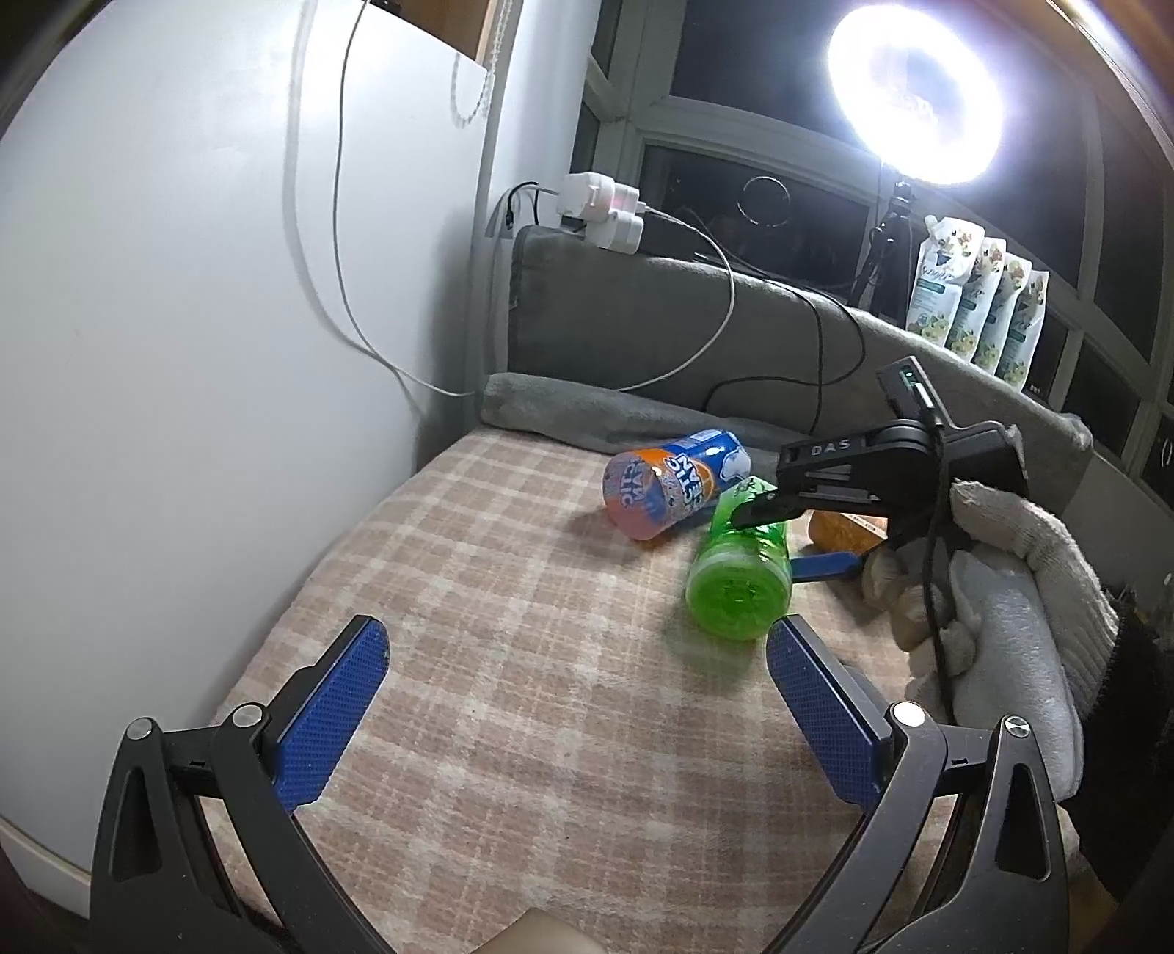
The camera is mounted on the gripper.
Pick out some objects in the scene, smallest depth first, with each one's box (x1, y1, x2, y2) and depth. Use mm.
- blue orange plastic bottle: [602, 430, 751, 540], 319 mm
- white power adapter: [558, 172, 647, 254], 388 mm

